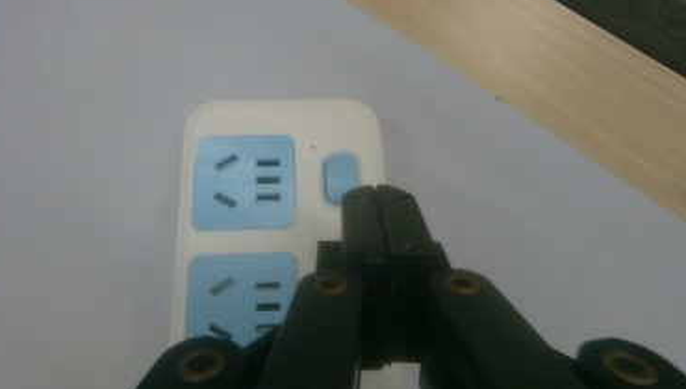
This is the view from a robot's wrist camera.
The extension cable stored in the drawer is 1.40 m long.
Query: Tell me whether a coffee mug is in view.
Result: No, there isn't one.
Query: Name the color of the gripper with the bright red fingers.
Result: The gripper's fingers are black, not bright red.
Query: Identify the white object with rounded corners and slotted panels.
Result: It is a power strip.
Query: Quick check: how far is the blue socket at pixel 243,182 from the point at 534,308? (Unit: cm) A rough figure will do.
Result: That's roughly 13 centimetres.
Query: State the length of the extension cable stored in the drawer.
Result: 1.40 m
